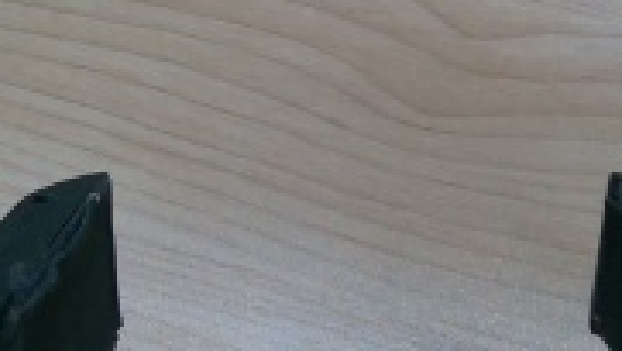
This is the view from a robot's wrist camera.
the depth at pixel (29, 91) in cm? Its depth is about 18.0 centimeters.
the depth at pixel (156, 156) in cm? Its depth is about 16.5 centimeters.
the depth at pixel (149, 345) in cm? Its depth is about 13.9 centimeters.
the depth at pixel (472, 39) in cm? Its depth is about 17.5 centimeters.
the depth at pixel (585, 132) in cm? Its depth is about 15.7 centimeters.
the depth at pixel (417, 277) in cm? Its depth is about 14.2 centimeters.
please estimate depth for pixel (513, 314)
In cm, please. Pixel (513, 314) sits about 13.6 centimeters away.
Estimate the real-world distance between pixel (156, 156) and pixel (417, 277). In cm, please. The distance is about 6.3 centimeters.
